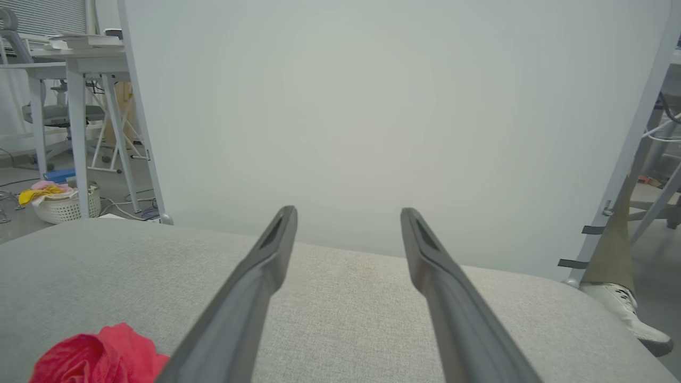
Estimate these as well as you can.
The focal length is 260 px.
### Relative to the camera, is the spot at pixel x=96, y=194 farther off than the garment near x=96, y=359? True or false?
true

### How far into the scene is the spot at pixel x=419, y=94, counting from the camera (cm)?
55.9 centimetres

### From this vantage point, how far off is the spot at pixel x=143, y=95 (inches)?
28.9 inches

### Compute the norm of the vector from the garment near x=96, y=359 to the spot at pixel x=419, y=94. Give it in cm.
62.2 centimetres

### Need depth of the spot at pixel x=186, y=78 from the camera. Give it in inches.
26.8 inches

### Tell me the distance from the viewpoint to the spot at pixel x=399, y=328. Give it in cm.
31.6 centimetres

